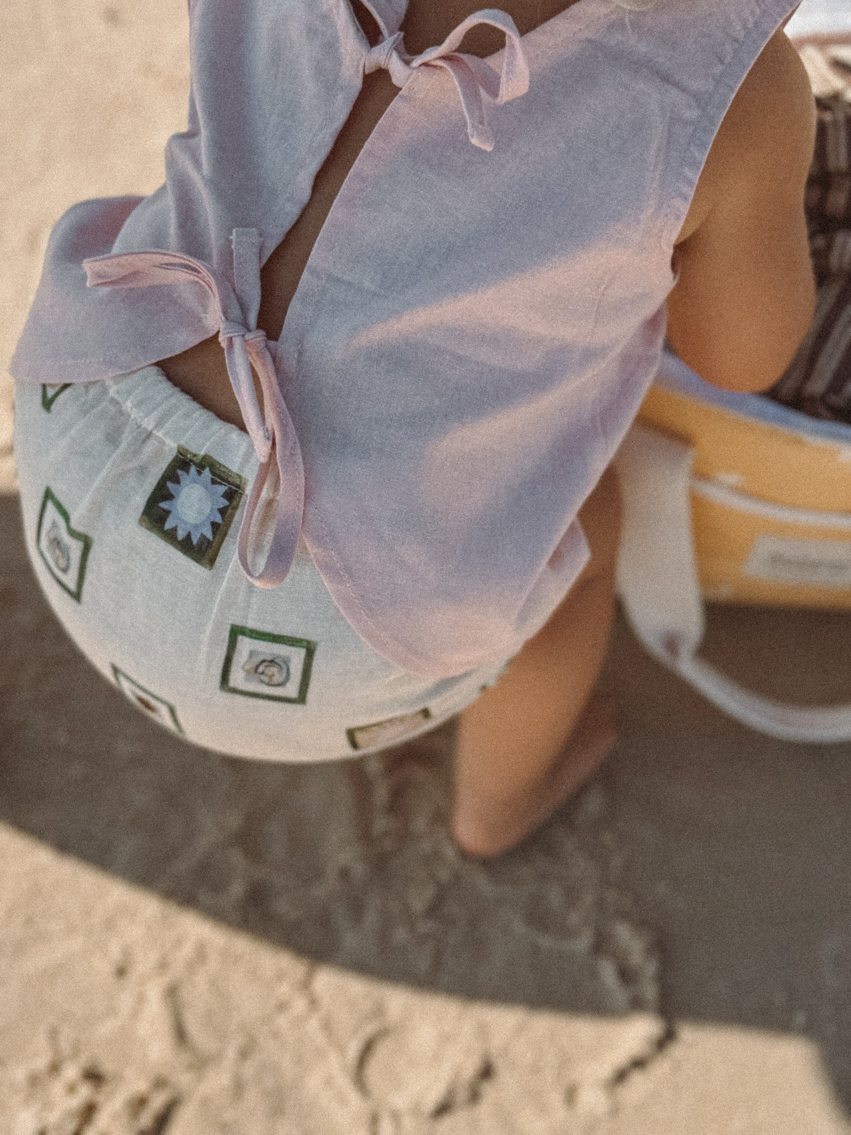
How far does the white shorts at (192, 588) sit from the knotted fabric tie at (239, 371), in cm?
10.9 cm

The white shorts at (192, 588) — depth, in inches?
28.2 in

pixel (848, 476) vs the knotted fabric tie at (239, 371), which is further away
pixel (848, 476)

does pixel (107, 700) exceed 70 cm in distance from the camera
yep

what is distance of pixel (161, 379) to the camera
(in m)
0.716 m

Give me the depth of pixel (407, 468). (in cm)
69.3 cm

